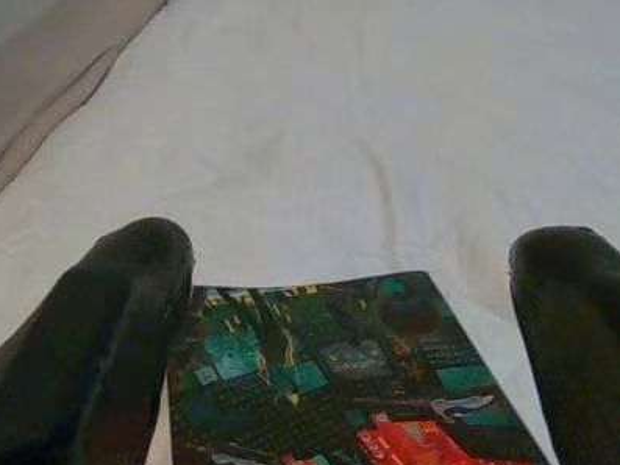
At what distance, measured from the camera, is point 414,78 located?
60.0cm

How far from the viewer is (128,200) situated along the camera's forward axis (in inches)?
16.79

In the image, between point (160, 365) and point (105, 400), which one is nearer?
point (105, 400)

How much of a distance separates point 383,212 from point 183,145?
0.175m

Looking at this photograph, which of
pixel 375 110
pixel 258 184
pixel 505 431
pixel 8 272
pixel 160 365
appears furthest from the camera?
pixel 375 110

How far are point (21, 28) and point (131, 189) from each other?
0.644ft

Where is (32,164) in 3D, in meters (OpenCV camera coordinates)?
(-0.208, -0.051, 0.463)

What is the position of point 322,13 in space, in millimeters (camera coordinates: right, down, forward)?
(14, -267, 752)

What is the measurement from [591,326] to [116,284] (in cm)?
5.7

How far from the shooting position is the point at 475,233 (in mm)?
400

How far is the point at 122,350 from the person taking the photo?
2.74 inches

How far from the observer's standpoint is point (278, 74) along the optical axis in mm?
611

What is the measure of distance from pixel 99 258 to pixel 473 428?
221mm

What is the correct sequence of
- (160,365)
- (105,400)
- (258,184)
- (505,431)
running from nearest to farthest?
(105,400)
(160,365)
(505,431)
(258,184)

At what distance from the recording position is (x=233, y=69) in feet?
2.021

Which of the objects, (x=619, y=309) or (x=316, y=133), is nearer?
(x=619, y=309)

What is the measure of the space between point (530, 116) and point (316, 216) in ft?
0.772

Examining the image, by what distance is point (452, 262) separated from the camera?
373 mm

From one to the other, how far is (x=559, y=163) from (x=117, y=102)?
14.64 inches

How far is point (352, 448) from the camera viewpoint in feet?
0.837

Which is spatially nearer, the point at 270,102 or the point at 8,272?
the point at 8,272

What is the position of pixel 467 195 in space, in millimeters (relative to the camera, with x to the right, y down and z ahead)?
(108, -26, 437)

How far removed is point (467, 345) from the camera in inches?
12.29
